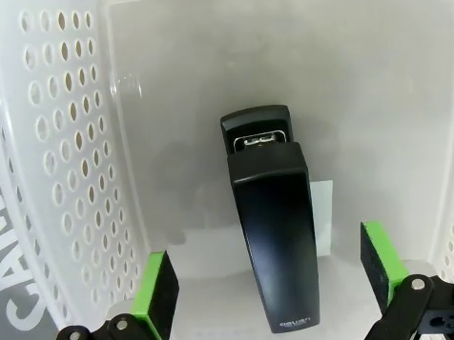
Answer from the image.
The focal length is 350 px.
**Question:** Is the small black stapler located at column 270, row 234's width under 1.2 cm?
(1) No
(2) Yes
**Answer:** (1)

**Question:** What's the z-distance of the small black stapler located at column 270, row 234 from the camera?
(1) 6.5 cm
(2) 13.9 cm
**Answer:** (2)

